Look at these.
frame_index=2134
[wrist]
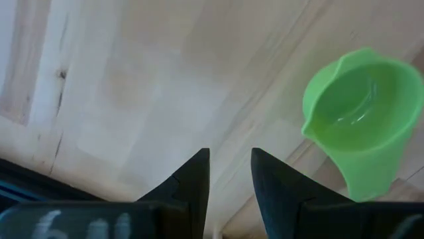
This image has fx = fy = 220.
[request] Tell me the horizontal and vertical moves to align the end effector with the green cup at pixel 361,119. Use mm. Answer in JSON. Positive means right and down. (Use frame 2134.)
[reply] {"right_mm": 99, "down_mm": -3}
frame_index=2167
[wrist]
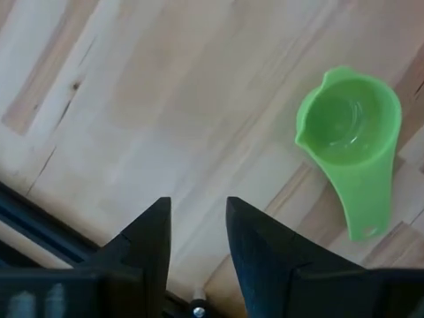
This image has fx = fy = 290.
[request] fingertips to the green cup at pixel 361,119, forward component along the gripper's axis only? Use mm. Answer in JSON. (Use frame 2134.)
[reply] {"estimate_mm": 53}
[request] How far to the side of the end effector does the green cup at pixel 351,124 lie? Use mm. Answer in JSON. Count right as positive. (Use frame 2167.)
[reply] {"right_mm": 127}
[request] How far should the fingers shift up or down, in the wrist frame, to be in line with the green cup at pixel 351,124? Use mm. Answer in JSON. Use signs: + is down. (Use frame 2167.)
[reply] {"down_mm": -6}
